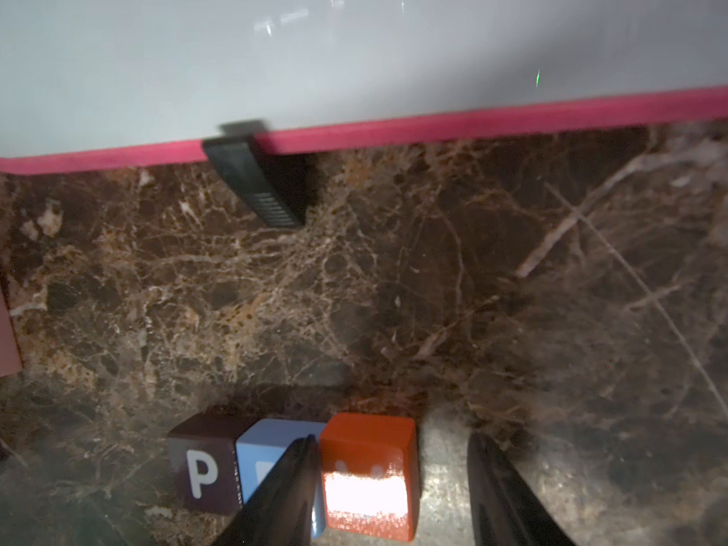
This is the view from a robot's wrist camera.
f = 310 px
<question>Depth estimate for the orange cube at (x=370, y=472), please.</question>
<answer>Around 9.3 cm</answer>
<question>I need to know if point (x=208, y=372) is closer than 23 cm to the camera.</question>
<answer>Yes</answer>
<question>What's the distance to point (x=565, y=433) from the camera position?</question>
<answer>Around 8.8 cm</answer>
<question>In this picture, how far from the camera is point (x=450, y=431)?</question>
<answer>Around 9.9 cm</answer>
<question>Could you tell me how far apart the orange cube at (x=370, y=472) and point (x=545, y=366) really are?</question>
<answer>Around 6.1 cm</answer>
